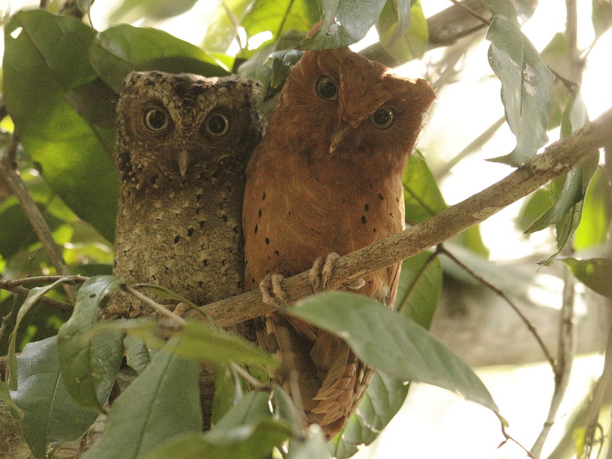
What's the depth of the green leaf at [62, 112] in this frame (inches)? Roughly is fine.
17 inches
How far away from the viewer does the gray owl at [182, 185] sit (inches)? Roughly is fine.
17 inches
From this vantage point, how far off is point [10, 71] (inches)? Roughly is fine.
17 inches
What's the range from the camera to point [176, 157] (inches)? Roughly is fine.
16 inches
